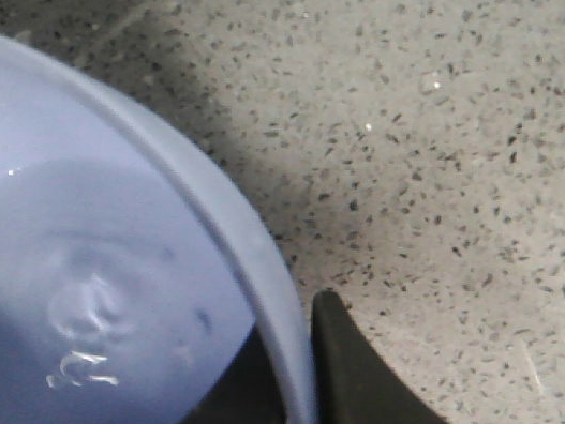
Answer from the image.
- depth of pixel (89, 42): 6in.
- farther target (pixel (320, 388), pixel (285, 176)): Pixel (285, 176).
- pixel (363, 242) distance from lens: 6in.
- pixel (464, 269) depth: 6in.
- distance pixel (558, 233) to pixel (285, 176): 3in.
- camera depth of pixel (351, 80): 6in.
